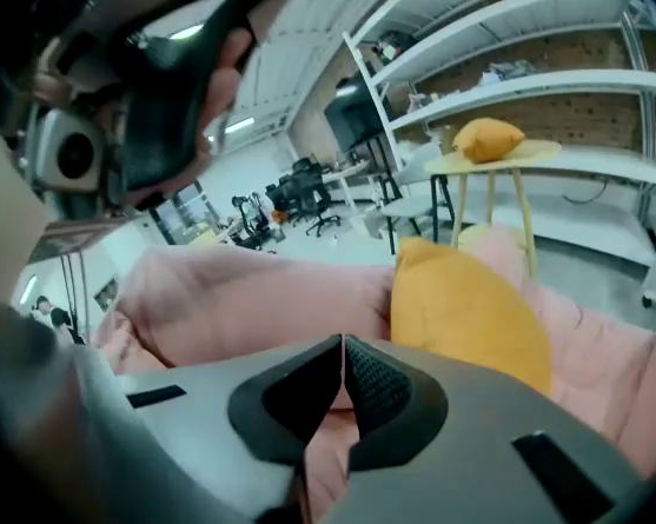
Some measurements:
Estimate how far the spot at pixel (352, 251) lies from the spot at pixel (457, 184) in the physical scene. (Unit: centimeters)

138.2 cm

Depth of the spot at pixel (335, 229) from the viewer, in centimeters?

275.2 cm

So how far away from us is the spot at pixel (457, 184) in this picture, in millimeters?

1516 mm

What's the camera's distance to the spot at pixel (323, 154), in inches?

147.1 in

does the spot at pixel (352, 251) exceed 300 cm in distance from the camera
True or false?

false

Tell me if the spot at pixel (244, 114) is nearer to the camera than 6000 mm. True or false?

true

